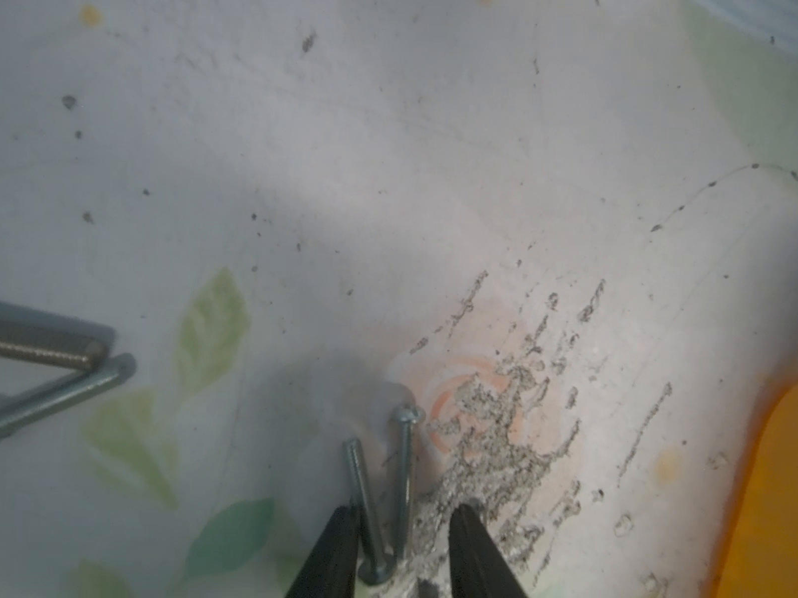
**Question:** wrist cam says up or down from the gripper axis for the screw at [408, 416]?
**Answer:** Up

